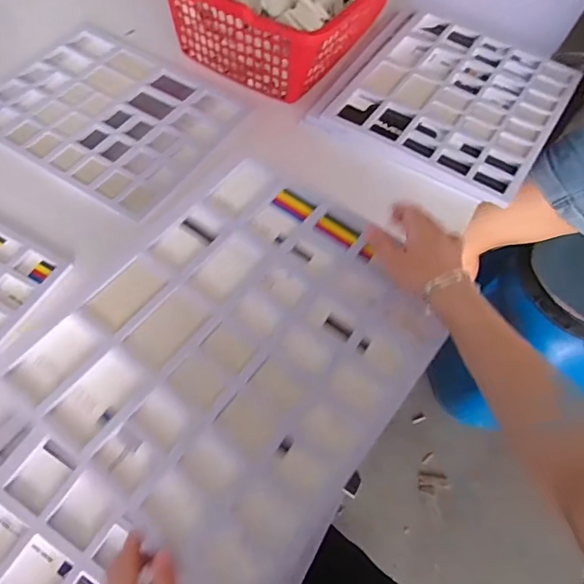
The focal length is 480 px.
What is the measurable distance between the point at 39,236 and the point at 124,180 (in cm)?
16.6

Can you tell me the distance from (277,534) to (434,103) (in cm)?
79.7

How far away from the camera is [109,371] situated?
0.477m

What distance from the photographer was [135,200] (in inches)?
29.77

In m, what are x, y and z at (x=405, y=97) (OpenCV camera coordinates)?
(0.198, -0.350, 0.927)

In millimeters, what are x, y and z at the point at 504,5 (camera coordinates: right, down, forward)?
(428, -590, 1094)

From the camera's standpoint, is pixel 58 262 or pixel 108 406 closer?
pixel 108 406

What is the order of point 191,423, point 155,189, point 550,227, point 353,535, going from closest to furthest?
point 191,423 < point 155,189 < point 550,227 < point 353,535

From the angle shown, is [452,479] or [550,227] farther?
[452,479]

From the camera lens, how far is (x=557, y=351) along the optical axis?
1083 mm

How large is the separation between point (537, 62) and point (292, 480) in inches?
38.30

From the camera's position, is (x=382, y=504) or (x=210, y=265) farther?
(x=382, y=504)

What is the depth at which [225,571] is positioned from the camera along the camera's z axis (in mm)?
414

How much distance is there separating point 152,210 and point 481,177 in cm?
53.9

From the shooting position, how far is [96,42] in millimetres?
936

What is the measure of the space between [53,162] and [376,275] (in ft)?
1.854

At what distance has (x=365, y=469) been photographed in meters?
1.293

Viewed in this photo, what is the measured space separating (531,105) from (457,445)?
0.818 metres

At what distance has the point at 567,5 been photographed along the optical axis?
3.456ft

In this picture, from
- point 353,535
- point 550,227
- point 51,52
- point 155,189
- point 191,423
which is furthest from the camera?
point 353,535

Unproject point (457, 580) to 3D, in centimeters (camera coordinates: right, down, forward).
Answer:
(38.4, 68.5, 116.5)

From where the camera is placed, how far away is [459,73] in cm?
99.0

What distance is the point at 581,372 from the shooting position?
3.518ft
